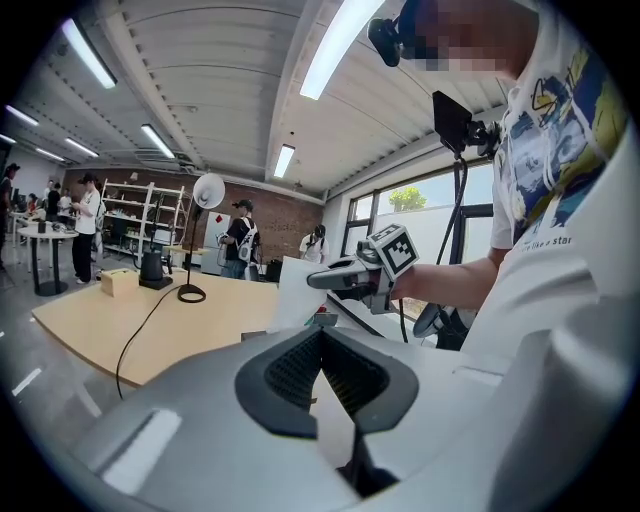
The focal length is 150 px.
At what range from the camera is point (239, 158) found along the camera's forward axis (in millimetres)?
2959

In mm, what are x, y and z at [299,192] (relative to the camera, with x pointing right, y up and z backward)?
(-593, 1837, -4292)

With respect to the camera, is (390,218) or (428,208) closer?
(428,208)

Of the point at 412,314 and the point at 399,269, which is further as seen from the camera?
the point at 412,314

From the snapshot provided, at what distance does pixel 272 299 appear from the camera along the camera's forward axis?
0.897 m

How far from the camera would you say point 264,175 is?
12.533ft

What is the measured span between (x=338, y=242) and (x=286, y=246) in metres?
1.558

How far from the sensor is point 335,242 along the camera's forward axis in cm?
376.1

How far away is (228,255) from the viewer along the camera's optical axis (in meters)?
1.735

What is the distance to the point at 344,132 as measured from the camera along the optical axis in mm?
1896

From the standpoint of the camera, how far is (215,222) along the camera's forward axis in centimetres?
309.4

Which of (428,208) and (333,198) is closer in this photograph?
(428,208)

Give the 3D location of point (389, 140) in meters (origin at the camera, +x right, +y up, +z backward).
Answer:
(1.053, 1.710, -1.833)

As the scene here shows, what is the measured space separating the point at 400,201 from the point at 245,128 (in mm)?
2982

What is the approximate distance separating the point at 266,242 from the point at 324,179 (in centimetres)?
233.6

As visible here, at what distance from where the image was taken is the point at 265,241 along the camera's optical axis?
4142mm

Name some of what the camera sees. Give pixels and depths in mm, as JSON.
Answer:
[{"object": "sheet", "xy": [295, 290], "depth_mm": 264}]

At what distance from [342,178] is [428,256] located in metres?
2.624
